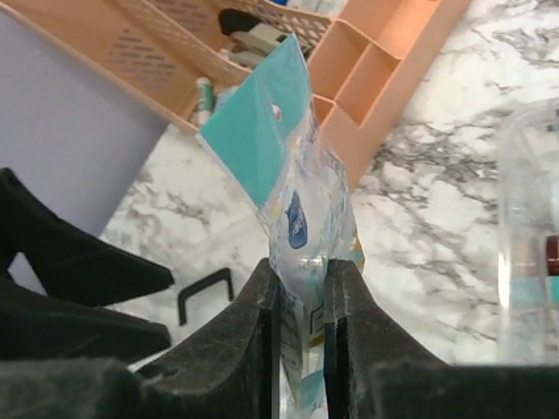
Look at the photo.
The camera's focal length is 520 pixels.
Pixel (485, 306): more than 79 centimeters from the lens or not?
[A] No
[B] Yes
=> [A] No
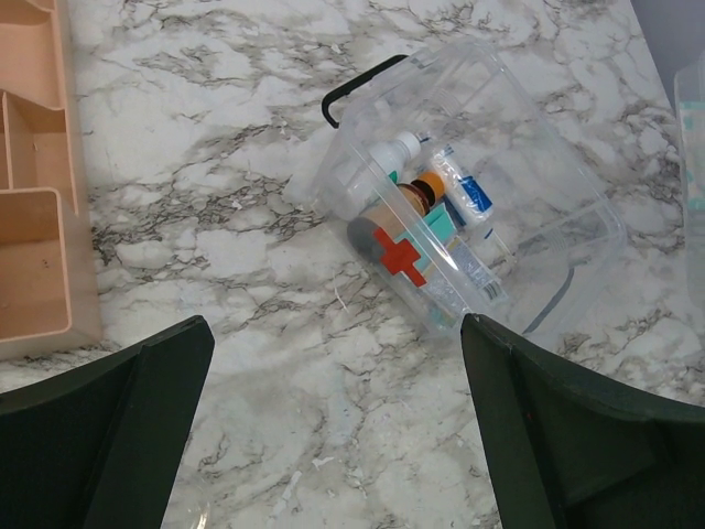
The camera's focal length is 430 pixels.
Pixel (163, 343): more than 5 centimeters from the lens or not?
[A] Yes
[B] No
=> [A] Yes
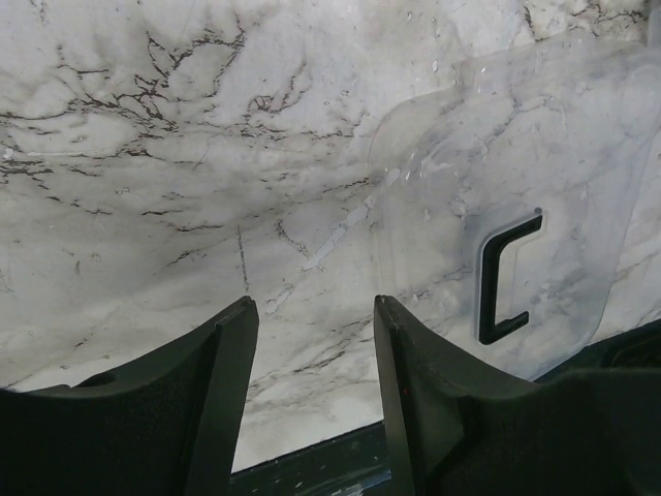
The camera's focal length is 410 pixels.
Pixel (351, 23): more than 22 centimeters from the lens or not?
[A] No
[B] Yes
=> [A] No
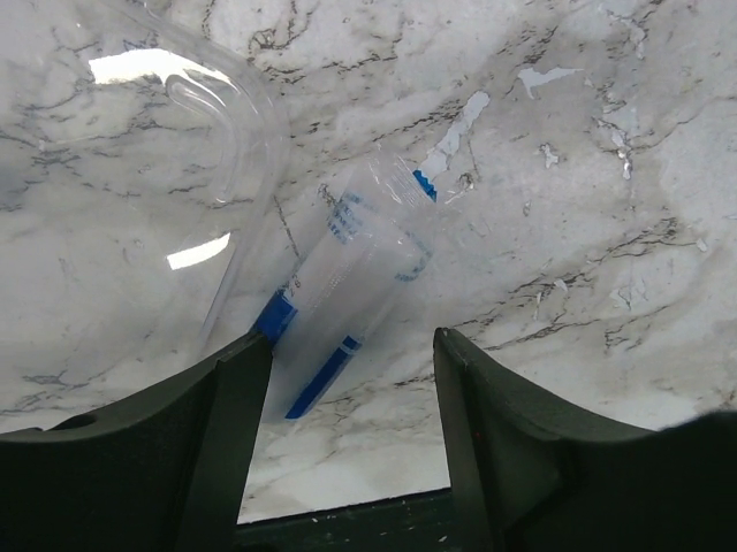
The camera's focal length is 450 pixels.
Pixel (221, 47): more than 7.9 centimeters from the lens or not?
[A] Yes
[B] No
=> [A] Yes
